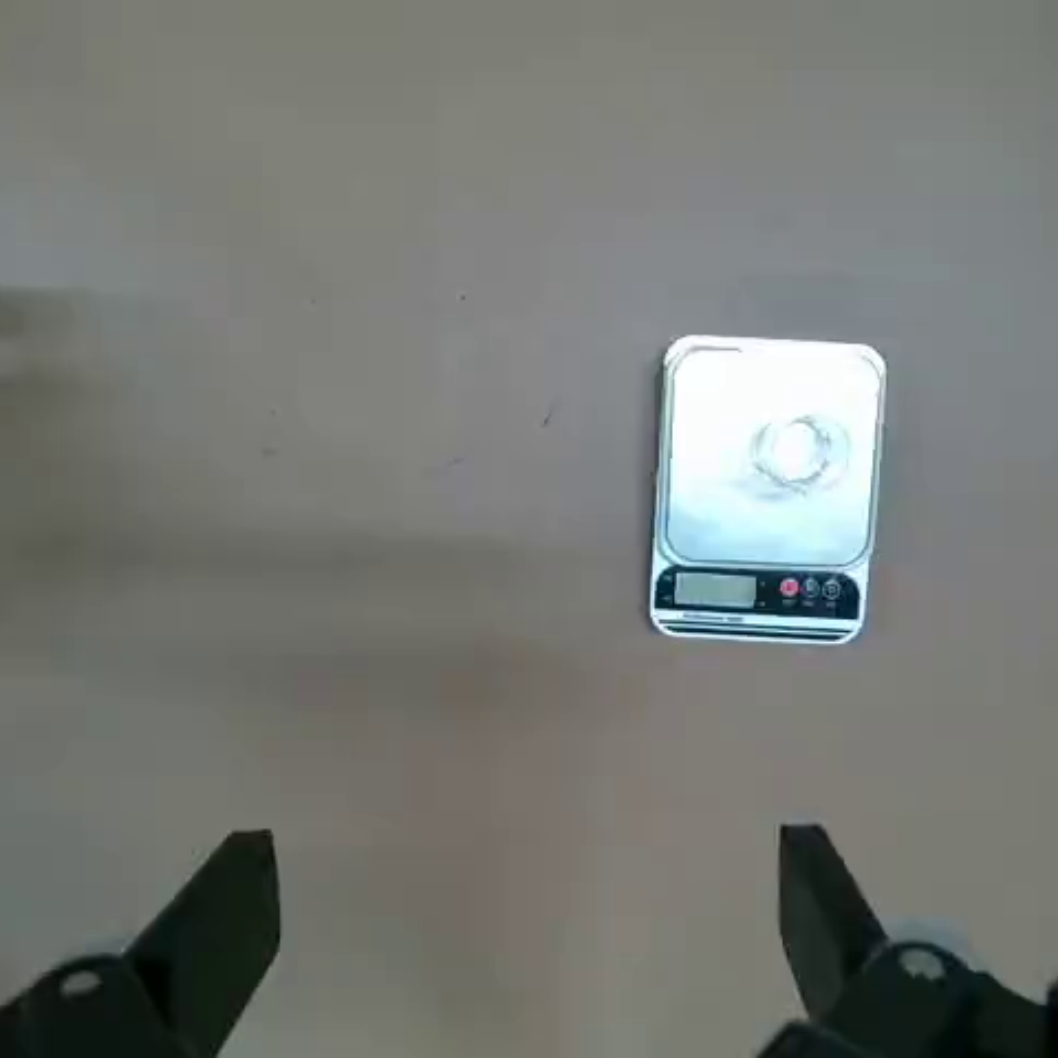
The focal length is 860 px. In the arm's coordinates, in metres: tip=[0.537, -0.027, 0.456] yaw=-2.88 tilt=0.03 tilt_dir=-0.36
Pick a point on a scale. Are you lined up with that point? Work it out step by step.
Scale: at (757, 589)
Where the gripper would land: (586, 546)
Offset right in the image ≈ 0.116 m
Offset up in the image ≈ -0.028 m
Image right, in the arm's axes = (cos(yaw), sin(yaw)) = (cos(-2.88), sin(-2.88)) = (-0.966, -0.259)
Image up, in the arm's axes = (-sin(yaw), cos(yaw)) = (0.259, -0.966)
Move = offset right · image right + offset up · image up = 0.116 · (-0.966, -0.259) + (-0.028) · (0.259, -0.966) = (-0.119, -0.003) m
New position = tip + move = (0.537, -0.027) + (-0.119, -0.003) = (0.418, -0.030) m
Distance to move = √((-0.119)² + (-0.003)²) = 0.119 m
Lined up (within 0.02 m)? 0.119 ≥ 0.02, so no
